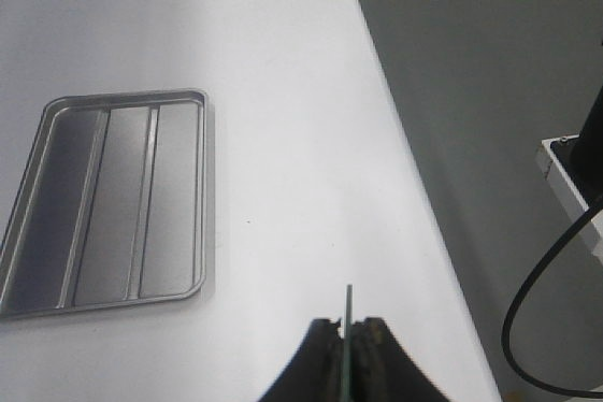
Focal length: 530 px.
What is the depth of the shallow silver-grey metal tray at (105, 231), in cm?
40.2
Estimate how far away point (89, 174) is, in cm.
44.3
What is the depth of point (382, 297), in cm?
37.7
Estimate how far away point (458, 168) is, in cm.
146.9
